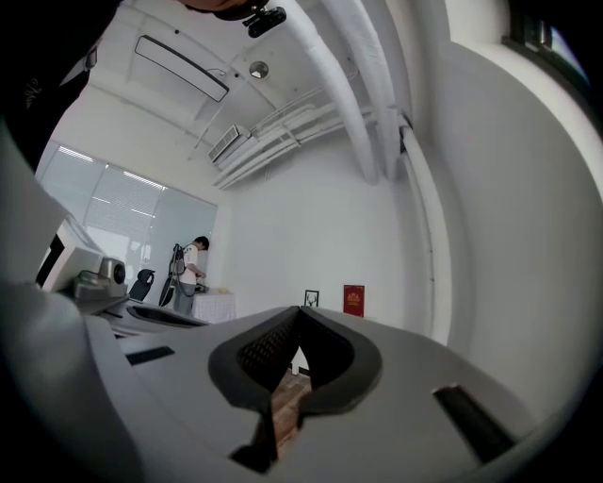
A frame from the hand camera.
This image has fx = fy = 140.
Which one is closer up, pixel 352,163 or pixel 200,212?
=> Pixel 352,163.
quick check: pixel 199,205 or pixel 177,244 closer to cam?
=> Pixel 177,244.
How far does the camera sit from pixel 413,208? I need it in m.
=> 1.01 meters.
